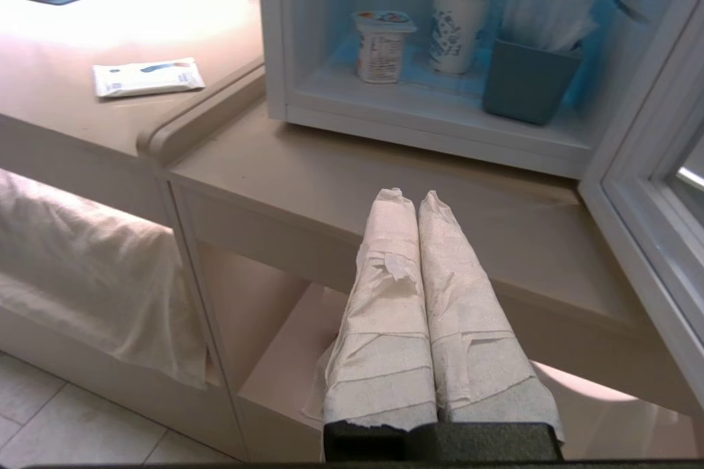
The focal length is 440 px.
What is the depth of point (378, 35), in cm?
45.4
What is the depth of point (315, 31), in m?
0.47
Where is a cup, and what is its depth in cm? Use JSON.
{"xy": [448, 34], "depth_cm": 50.2}
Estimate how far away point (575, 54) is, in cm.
40.4
